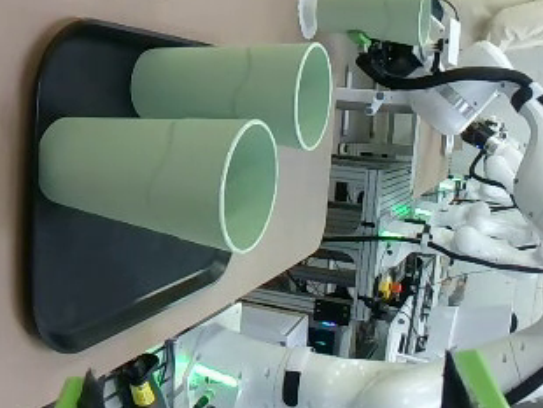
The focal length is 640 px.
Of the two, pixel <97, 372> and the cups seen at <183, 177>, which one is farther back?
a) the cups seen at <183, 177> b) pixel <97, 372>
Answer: b)
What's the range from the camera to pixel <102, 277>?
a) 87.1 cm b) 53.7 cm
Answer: b)
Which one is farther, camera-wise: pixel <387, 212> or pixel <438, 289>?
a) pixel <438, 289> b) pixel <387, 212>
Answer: a)
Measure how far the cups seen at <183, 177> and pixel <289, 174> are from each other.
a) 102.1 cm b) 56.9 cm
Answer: b)
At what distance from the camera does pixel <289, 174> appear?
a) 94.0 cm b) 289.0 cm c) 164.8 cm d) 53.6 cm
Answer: a)
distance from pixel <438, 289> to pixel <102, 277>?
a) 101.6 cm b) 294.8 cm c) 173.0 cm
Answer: b)
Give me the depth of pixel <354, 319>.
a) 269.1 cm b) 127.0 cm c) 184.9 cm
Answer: a)
